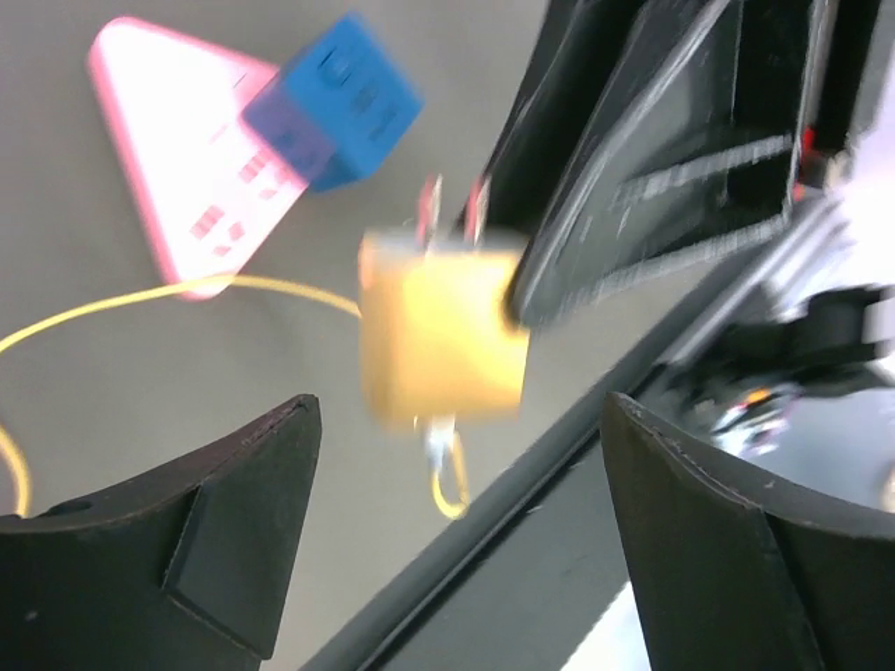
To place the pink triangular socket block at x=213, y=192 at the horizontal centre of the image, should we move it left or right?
right
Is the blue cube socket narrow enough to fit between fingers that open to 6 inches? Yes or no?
yes
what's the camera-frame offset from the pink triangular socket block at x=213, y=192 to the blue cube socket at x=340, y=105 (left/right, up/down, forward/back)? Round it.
right 3 inches / up 1 inch / back 1 inch
